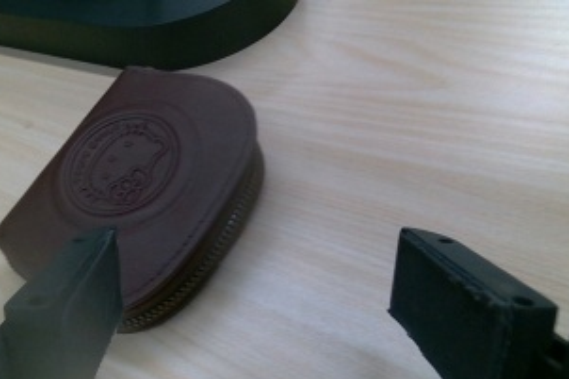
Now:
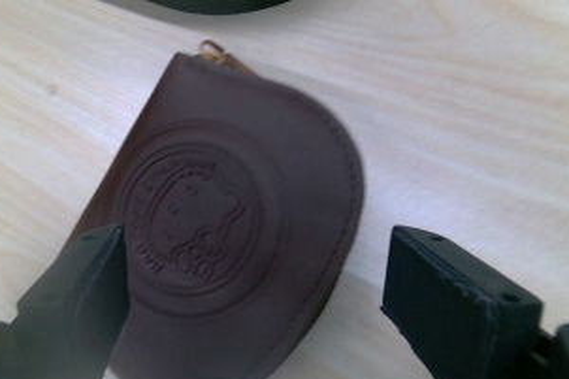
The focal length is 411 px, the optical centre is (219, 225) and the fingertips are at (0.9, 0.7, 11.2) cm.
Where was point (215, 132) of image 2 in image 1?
[149, 106]
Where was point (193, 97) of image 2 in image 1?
[135, 89]
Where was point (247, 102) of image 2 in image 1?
[174, 87]
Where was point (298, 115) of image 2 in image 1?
[210, 90]
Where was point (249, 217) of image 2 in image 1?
[170, 155]
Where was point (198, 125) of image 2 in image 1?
[137, 104]
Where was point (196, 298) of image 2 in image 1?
[124, 216]
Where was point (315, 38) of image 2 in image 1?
[235, 79]
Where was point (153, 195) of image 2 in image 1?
[96, 150]
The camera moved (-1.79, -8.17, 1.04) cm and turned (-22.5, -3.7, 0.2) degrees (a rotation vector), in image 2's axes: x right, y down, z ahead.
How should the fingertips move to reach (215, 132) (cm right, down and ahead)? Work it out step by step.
Same point in image 1: (149, 106)
Lens distortion: small
Corrected for the turn = (149, 106) rotated by (22.5, 3.7, -0.2) degrees = (163, -101)
Shift in y = -101 - 132 = -233 px
Pixels from centre = -101 - 225 = -326 px
Depth = (focal length · move down - pixels from centre · move ahead) / shift = (411 · (-8.17) - (-326) · 1.04) / (-233) = (-3357.87 - (-339.04)) / (-233) = -3018.83 / (-233) = 13.0 cm
Right of the camera = (x - centre x) · depth / focal length = (215 - 219) · 13.0 / 411 = -0.1 cm
Down from the camera = (y - centre y) · depth / focal length = (132 - 225) · 13.0 / 411 = -2.9 cm
Offset = (right, down, depth) - fingertips = (-0.1, -2.9, 13.0) - (0.9, 0.7, 11.2) = (-1.0, -3.6, 1.8) cm
Between the fingers? no
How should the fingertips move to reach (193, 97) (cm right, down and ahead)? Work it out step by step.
Same point in image 1: (135, 89)
Lens distortion: small
Corrected for the turn = (135, 89) rotated by (22.5, 3.7, -0.2) degrees = (144, -126)
Shift in y = -126 - 97 = -223 px
Pixels from centre = -126 - 225 = -351 px
Depth = (focal length · move down - pixels from centre · move ahead) / shift = (411 · (-8.17) - (-351) · 1.04) / (-223) = (-3357.87 - (-365.04)) / (-223) = -2992.83 / (-223) = 13.4 cm
Right of the camera = (x - centre x) · depth / focal length = (193 - 219) · 13.4 / 411 = -0.8 cm
Down from the camera = (y - centre y) · depth / focal length = (97 - 225) · 13.4 / 411 = -4.2 cm
Offset = (right, down, depth) - fingertips = (-0.8, -4.2, 13.4) - (0.9, 0.7, 11.2) = (-1.7, -4.9, 2.2) cm
Between the fingers? no
